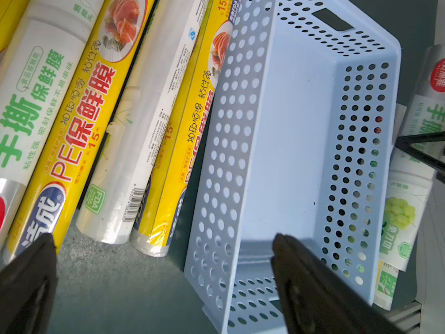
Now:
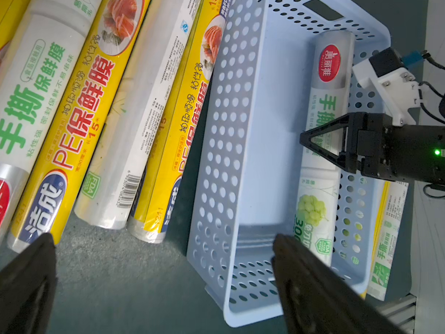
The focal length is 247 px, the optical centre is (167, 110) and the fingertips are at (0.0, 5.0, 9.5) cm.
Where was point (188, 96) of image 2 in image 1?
[196, 105]
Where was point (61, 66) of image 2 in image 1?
[60, 74]
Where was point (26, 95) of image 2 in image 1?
[22, 105]
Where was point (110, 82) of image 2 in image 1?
[111, 90]
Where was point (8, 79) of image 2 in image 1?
[4, 88]
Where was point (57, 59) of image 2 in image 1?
[55, 66]
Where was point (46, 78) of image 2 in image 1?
[44, 87]
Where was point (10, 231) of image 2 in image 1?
[6, 247]
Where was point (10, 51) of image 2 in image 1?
[6, 58]
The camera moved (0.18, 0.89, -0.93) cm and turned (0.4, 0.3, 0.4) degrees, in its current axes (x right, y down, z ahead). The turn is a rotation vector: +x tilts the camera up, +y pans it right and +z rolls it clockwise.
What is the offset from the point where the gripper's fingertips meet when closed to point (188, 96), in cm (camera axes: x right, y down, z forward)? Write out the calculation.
In image 1: (196, 105)
Lens distortion: small, but non-square pixels can throw off triangulation
Depth by eye ≈ 25.4 cm
Right of the camera = (x - centre x) · depth / focal length = (188 - 167) · 25.4 / 247 = 2.2 cm
Down from the camera = (y - centre y) · depth / focal length = (96 - 110) · 25.4 / 247 = -1.4 cm
Offset = (right, down, depth) - fingertips = (2.2, -1.4, 25.4) - (0.0, 5.0, 9.5) = (2.2, -6.4, 15.9) cm
Would the fingertips close on that exact spot? no
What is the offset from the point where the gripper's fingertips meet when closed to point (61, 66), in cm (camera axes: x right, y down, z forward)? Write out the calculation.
In image 1: (60, 74)
Lens distortion: small
Corrected for the turn = (60, 74) rotated by (-0.4, -0.3, -0.4) degrees = (58, 76)
Disparity in y = 76 - 66 = 10 px
Pixels from centre = 76 - 110 = -34 px
Depth = (focal length · move down - pixels from centre · move ahead) / disparity = (247 · 0.89 - (-34) · (-0.93)) / 10 = (219.83 - 31.62) / 10 = 188.21 / 10 = 18.8 cm
Right of the camera ≈ -8.1 cm
Down from the camera ≈ -3.2 cm
Offset = (right, down, depth) - fingertips = (-8.1, -3.2, 18.8) - (0.0, 5.0, 9.5) = (-8.1, -8.2, 9.3) cm
Would the fingertips close on that exact spot? no
